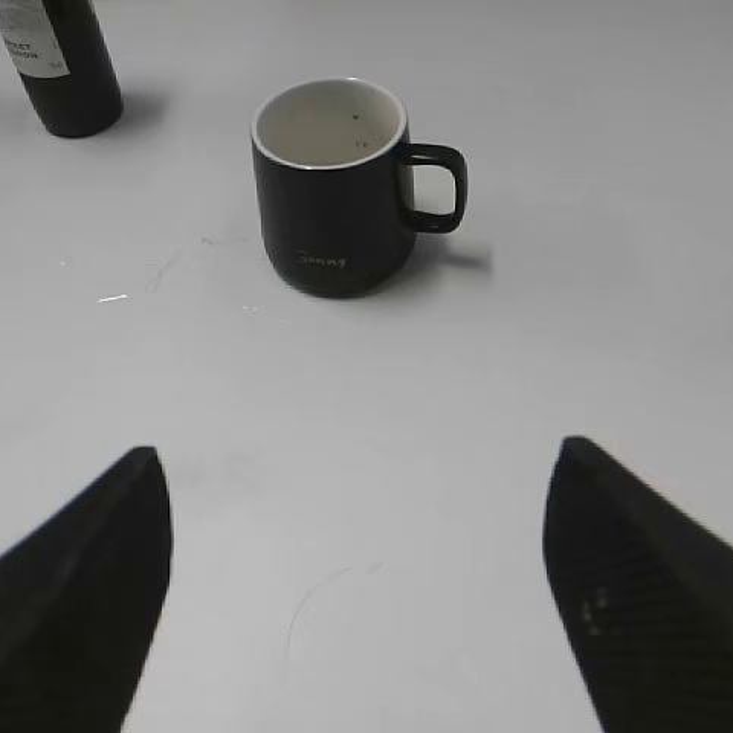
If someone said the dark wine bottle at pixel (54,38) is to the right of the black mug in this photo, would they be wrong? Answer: yes
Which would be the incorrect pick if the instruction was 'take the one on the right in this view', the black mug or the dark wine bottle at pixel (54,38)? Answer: the dark wine bottle
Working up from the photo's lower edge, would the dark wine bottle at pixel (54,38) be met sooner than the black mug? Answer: no
